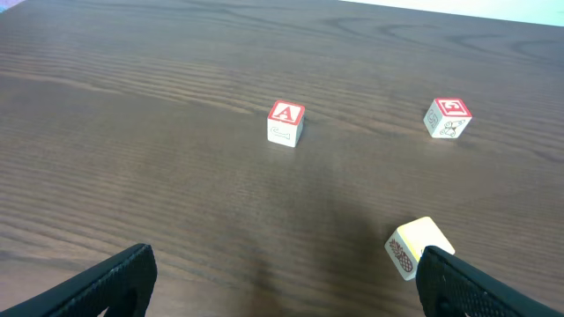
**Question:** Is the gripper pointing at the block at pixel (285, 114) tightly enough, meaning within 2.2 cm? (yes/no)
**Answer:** yes

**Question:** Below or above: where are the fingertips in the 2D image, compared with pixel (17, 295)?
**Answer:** above

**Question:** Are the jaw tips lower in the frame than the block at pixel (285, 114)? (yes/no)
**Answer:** yes

